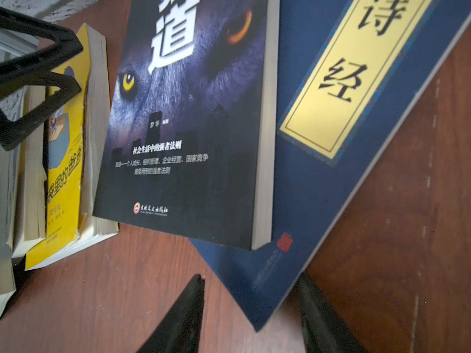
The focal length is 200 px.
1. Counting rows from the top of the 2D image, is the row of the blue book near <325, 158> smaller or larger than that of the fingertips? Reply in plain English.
The row number is smaller for the blue book near <325, 158>.
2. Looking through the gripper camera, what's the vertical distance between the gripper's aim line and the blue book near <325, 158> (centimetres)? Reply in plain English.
That's 5.5 cm up, gripper frame.
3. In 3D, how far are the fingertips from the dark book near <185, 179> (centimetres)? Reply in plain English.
roughly 6.4 cm
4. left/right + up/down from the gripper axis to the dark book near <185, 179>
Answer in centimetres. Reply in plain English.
To center the dark book near <185, 179> on the tool axis, the gripper moves 3.9 cm left and 3.6 cm up.
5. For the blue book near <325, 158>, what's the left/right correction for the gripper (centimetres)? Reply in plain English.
3.0 cm right to line up with the blue book near <325, 158>.
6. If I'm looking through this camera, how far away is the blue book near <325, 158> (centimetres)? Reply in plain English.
I'd say 8.8 cm.
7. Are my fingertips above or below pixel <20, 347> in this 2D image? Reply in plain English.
The fingertips appear above pixel <20, 347> in the 2D image.
